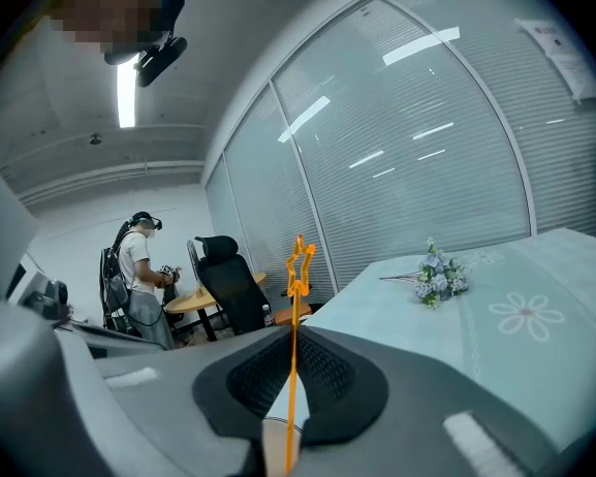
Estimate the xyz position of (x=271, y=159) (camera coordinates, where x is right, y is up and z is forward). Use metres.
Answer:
(-0.225, 0.674, 1.249)

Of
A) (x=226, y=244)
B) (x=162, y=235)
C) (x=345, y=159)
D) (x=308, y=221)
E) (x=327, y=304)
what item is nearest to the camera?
(x=327, y=304)

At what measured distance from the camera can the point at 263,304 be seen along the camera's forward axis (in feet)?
3.362

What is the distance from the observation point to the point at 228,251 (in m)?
0.962

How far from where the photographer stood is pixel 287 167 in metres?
1.137

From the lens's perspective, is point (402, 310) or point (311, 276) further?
point (311, 276)

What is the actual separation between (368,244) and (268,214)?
0.923m

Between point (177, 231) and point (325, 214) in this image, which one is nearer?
point (325, 214)

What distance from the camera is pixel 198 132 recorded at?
2.341 metres

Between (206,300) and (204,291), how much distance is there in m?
0.328

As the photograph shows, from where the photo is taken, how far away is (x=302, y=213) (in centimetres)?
112.7

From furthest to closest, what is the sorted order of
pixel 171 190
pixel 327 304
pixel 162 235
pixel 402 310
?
pixel 171 190
pixel 162 235
pixel 327 304
pixel 402 310

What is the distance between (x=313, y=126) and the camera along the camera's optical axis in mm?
909

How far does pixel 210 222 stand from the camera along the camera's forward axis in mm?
2678

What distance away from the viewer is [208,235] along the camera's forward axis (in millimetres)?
2615

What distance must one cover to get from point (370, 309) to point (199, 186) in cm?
338.5

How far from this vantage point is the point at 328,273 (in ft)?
3.451

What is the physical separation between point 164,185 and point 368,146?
10.898 ft

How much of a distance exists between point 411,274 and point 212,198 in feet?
9.263

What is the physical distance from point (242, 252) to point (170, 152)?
2.554 metres

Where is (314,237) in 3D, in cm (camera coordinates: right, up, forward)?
(11.6, 0.4, 108.8)

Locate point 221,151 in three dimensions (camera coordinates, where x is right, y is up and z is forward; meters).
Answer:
(-1.027, 1.199, 1.860)

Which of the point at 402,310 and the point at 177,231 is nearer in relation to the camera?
the point at 402,310
